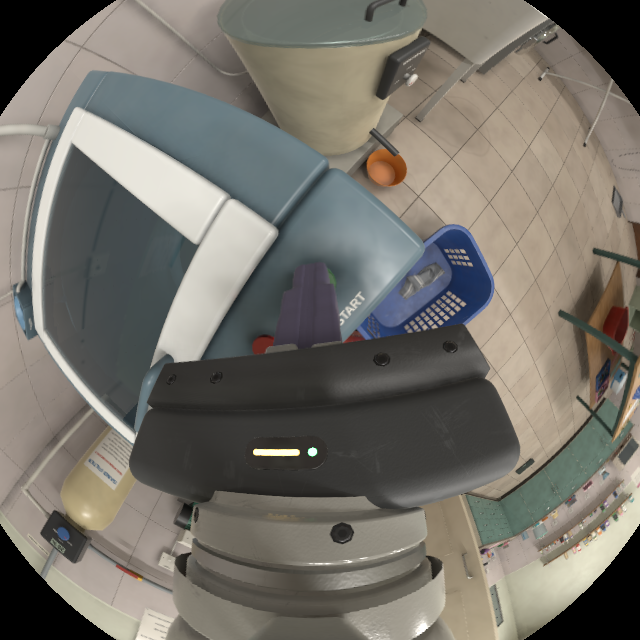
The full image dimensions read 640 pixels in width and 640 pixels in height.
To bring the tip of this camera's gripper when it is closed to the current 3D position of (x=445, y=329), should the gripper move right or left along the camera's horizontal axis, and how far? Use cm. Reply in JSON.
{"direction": "right", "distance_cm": 4.3}

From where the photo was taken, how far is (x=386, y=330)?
1.088m

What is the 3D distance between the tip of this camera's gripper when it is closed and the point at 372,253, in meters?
0.048

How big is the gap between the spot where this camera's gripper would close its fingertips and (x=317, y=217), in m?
0.044

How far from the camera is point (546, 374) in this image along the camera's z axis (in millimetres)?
1206

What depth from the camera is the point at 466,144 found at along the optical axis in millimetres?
741

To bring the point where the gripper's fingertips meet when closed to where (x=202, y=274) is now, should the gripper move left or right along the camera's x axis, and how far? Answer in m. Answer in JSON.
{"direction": "left", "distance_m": 0.083}

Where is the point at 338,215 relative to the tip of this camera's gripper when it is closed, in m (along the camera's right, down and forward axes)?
(0.018, -0.045, 0.001)

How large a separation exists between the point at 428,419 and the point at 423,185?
1.134 metres

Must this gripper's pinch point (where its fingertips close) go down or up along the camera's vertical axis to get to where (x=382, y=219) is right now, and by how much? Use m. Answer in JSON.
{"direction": "up", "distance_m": 0.043}

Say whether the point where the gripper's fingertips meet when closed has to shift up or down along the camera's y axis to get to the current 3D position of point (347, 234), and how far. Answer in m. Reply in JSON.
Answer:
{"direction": "up", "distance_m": 0.032}

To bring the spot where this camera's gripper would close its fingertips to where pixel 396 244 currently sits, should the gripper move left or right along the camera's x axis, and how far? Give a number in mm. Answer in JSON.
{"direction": "right", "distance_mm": 61}

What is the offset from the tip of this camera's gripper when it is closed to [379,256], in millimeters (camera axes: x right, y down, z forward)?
(48, -18, 10)

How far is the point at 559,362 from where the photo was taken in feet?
3.810

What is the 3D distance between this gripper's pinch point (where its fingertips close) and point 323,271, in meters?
0.020

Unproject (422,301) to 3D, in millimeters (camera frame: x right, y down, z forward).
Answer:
(511, -92, 1059)

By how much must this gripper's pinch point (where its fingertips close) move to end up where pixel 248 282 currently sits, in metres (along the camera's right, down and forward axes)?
(-0.052, -0.001, 0.023)

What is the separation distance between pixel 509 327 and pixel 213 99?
161.6 cm

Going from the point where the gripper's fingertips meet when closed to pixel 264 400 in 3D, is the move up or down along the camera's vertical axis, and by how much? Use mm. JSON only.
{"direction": "down", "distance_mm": 50}

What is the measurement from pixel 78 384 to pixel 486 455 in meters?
0.510
